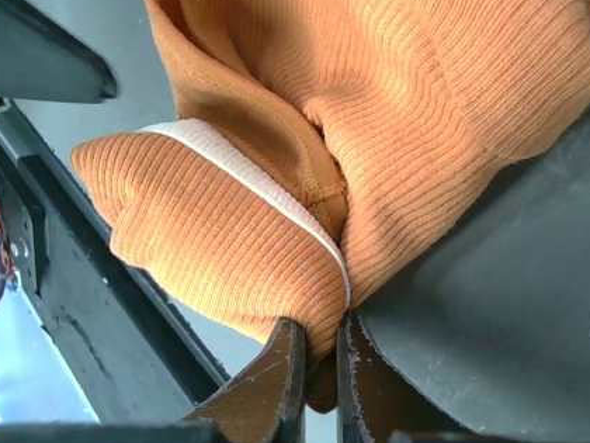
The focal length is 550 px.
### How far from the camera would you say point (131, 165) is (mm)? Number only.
133

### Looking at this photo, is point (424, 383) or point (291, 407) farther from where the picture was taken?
point (424, 383)

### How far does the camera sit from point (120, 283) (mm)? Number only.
305

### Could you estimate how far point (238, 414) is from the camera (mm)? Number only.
79

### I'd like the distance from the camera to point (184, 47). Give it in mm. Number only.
134

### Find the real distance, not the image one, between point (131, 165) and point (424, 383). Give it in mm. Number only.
91

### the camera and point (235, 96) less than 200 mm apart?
Yes.

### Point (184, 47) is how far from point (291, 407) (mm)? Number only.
90

